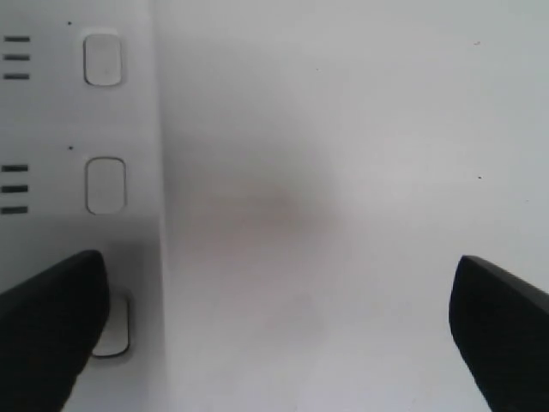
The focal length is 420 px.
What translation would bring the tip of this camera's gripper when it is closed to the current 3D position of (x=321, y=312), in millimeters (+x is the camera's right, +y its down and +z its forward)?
(17, 14, 42)

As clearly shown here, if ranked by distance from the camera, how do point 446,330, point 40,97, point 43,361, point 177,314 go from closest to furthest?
point 43,361 < point 40,97 < point 177,314 < point 446,330

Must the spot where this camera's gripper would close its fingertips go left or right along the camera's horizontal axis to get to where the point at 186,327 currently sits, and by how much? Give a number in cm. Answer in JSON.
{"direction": "left", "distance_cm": 3.3}

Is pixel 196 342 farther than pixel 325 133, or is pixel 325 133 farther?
pixel 325 133

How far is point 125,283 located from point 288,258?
6.3 cm

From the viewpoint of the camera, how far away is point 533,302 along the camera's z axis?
90mm

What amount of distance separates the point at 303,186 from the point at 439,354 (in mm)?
86

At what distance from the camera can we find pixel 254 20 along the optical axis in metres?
0.174

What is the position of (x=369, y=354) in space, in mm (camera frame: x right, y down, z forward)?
(37, 64, 164)

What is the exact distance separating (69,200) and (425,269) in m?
0.135

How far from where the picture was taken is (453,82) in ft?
0.624

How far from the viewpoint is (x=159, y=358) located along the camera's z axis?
12.2cm

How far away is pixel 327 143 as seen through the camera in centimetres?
17.3

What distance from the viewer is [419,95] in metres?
0.186

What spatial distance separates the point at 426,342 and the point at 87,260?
0.131 m

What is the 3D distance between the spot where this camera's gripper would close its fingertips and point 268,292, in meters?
0.040

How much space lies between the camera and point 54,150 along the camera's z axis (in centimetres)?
12.3

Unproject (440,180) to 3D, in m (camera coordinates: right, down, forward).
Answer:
(0.071, -0.003, 0.182)

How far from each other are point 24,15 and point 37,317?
0.091m

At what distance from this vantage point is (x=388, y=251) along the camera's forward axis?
0.564 ft

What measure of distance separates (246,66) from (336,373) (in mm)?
124

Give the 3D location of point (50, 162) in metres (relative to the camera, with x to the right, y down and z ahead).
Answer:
(-0.064, -0.007, 0.122)

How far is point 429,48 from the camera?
0.190 metres

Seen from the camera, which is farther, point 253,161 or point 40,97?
point 253,161

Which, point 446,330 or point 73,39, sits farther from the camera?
point 446,330

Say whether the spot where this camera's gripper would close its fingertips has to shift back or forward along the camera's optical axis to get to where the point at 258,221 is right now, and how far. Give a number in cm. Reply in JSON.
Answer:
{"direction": "forward", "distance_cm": 4.2}

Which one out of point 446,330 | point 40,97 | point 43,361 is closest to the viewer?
point 43,361
